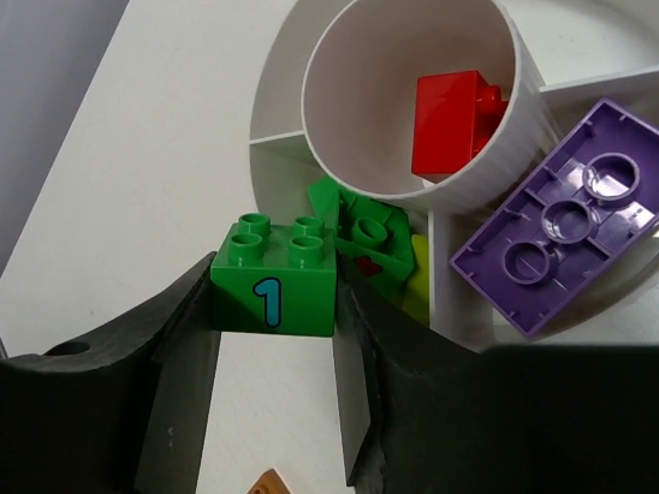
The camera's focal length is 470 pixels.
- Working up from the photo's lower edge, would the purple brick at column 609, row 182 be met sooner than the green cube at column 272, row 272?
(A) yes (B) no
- B
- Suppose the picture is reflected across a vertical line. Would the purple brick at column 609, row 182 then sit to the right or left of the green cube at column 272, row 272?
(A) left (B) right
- A
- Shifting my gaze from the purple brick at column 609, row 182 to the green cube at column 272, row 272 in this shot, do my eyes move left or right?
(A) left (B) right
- A
